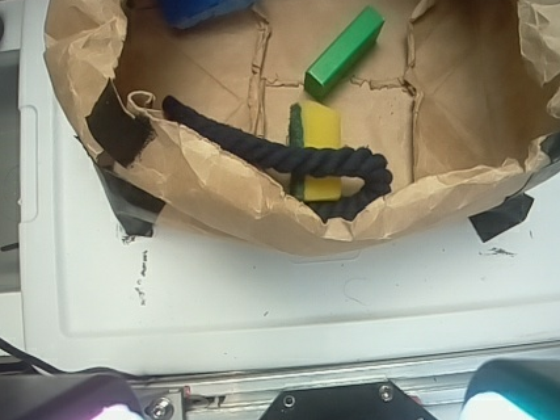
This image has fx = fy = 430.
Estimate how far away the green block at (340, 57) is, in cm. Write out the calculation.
Actual size ≈ 6.5 cm
Opposite edges: (308, 92), (380, 15)
Size in the image = √((380 - 308)² + (92 - 15)²) = 105 px
Distance = focal length × actual size / size in the image = 430 × 6.5 / 105 = 26.6 cm
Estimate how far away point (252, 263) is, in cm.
28.6
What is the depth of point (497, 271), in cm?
28.4
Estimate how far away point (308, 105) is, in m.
0.251
